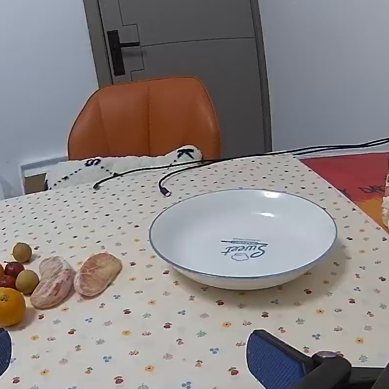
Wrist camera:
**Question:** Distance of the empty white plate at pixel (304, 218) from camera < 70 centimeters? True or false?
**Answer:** true

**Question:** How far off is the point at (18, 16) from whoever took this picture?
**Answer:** 155.7 centimeters

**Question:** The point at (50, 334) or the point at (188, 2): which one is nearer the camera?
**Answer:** the point at (50, 334)

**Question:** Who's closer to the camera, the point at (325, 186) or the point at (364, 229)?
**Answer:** the point at (364, 229)

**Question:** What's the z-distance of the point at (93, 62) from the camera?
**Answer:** 172.7 centimeters

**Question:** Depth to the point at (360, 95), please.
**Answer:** 116.9 centimeters

